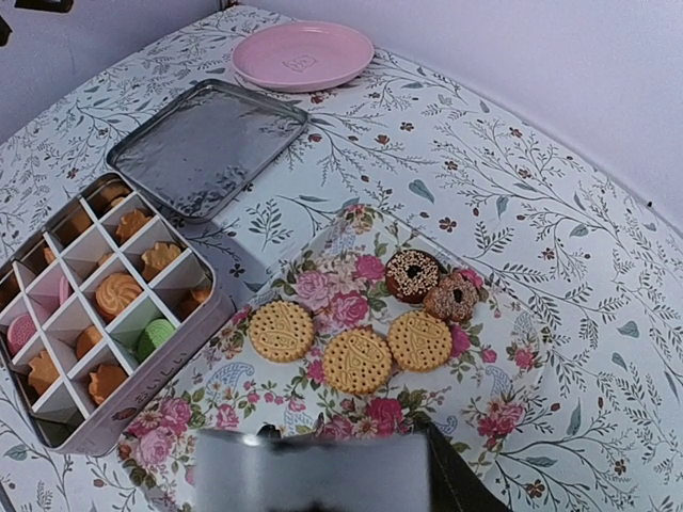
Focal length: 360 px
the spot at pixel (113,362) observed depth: 222 millimetres
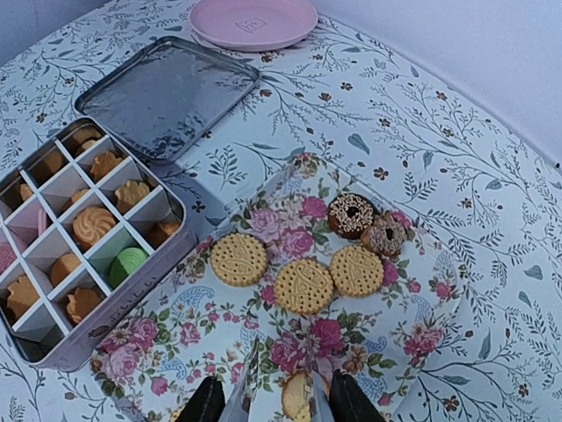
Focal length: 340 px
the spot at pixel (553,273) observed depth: 311 millimetres
